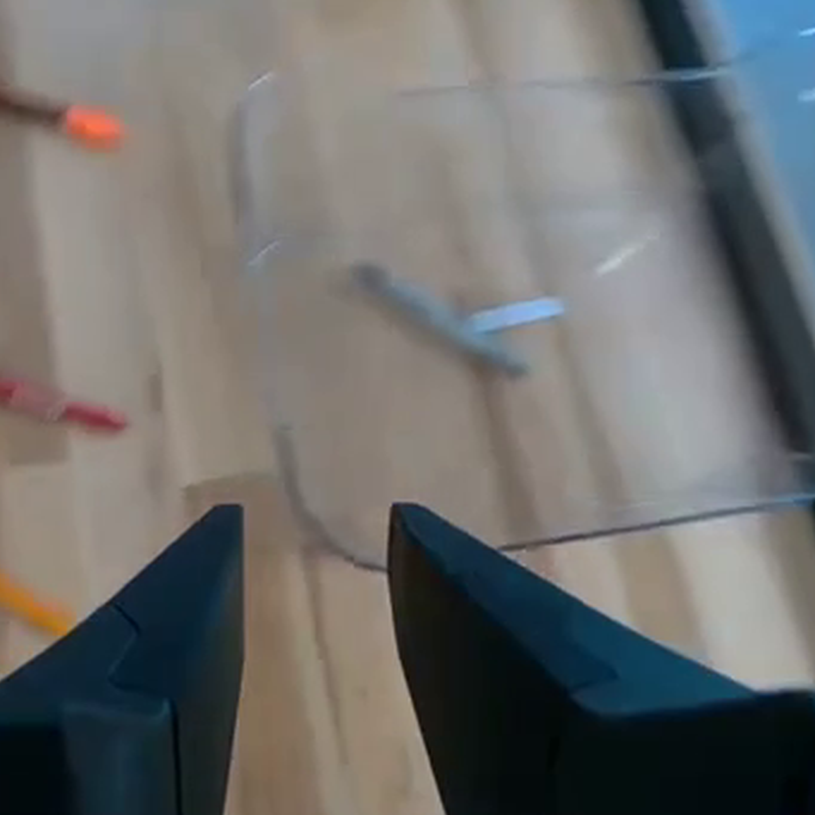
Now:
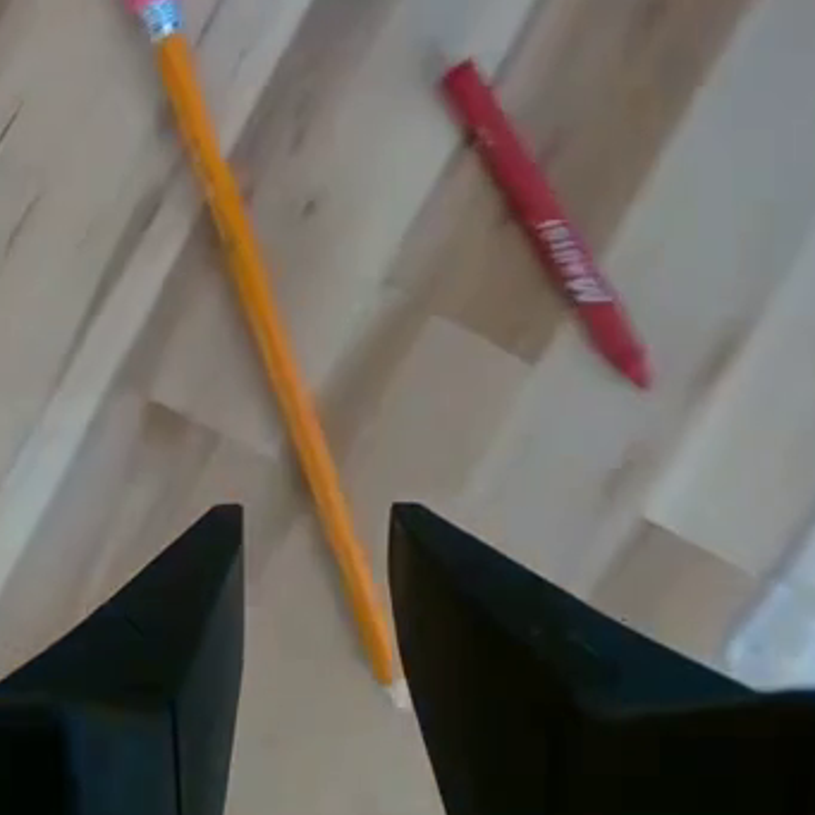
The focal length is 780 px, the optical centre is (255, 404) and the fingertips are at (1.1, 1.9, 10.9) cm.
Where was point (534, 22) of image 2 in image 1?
out of view
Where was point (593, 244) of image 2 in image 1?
[50, 385]
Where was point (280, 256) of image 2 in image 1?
out of view
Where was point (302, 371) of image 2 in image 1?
out of view
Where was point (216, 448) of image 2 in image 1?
out of view
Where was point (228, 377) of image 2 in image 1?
out of view
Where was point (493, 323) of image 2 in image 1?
[32, 454]
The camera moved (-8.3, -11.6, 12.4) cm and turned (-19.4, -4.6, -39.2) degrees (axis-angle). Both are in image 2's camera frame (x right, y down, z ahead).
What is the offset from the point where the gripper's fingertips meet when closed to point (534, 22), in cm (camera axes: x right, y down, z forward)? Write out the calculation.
Same point in image 1: out of view, so can't triangulate
Depth by eye ≈ 17.6 cm
Right of the camera = (x - centre x) · depth / focal length = (534 - 255) · 17.6 / 780 = 6.3 cm
Down from the camera = (y - centre y) · depth / focal length = (22 - 404) · 17.6 / 780 = -8.6 cm
Offset = (right, down, depth) - fingertips = (6.3, -8.6, 17.6) - (1.1, 1.9, 10.9) = (5.2, -10.5, 6.7) cm
If I closed now, would that point be between the fingertips? no
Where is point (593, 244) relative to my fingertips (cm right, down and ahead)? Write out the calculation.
Same point in image 1: (50, 385)
Lens distortion: small
Without the rotation = (50, 385) rotated by (19.4, 4.6, 39.2) degrees = (250, 13)
Parallax in x = 250 - 593 = -343 px
Pixels from centre = 250 - 255 = -5 px
Depth = (focal length · move right - pixels from centre · move ahead) / parallax = (780 · (-8.3) - (-5) · 12.4) / (-343) = (-6474 - (-62)) / (-343) = -6412 / (-343) = 18.7 cm
Right of the camera = (x - centre x) · depth / focal length = (593 - 255) · 18.7 / 780 = 8.1 cm
Down from the camera = (y - centre y) · depth / focal length = (244 - 404) · 18.7 / 780 = -3.8 cm
Offset = (right, down, depth) - fingertips = (8.1, -3.8, 18.7) - (1.1, 1.9, 10.9) = (7.0, -5.7, 7.8) cm
If I closed now, would that point be between the fingertips? no
